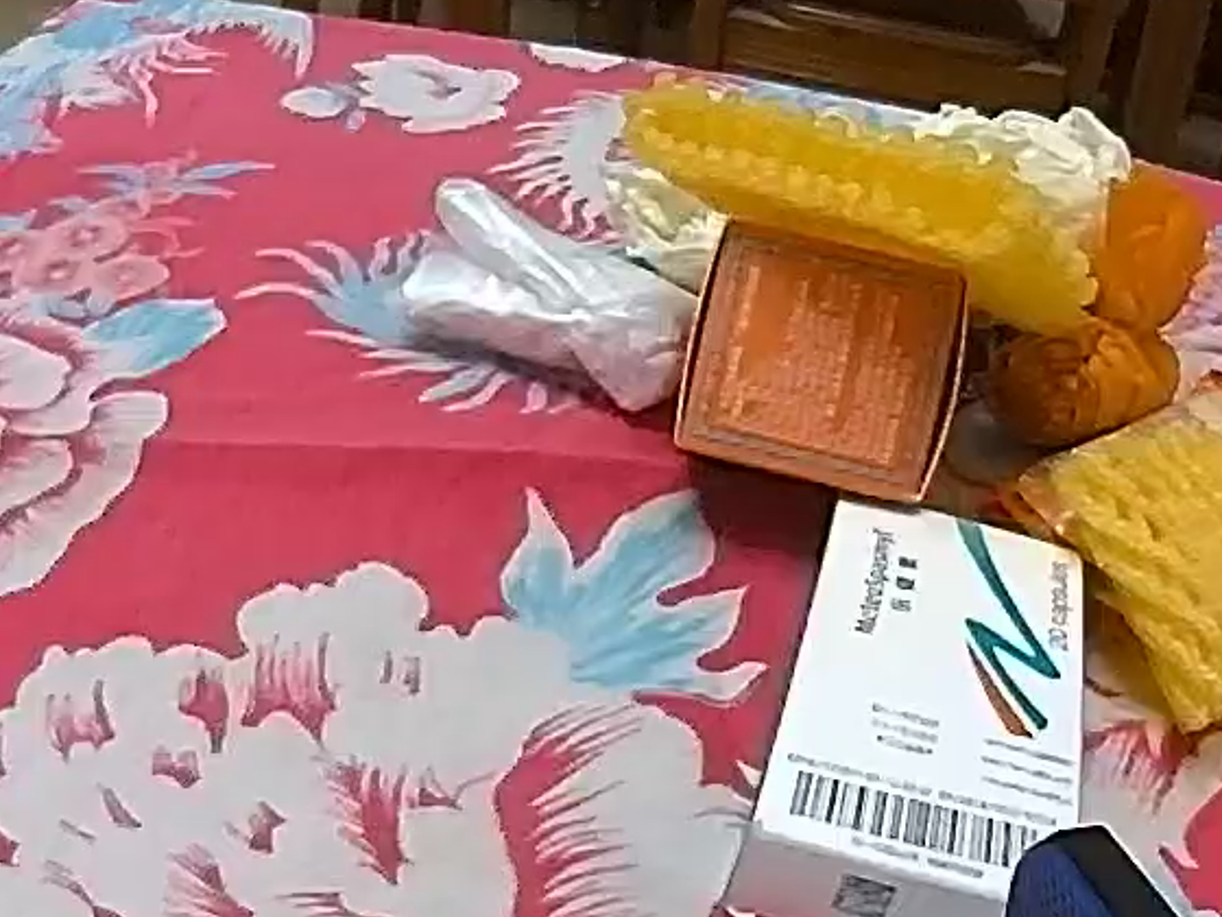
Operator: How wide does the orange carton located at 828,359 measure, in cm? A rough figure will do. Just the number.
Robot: 5
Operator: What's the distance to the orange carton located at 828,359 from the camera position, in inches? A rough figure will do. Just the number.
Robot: 10
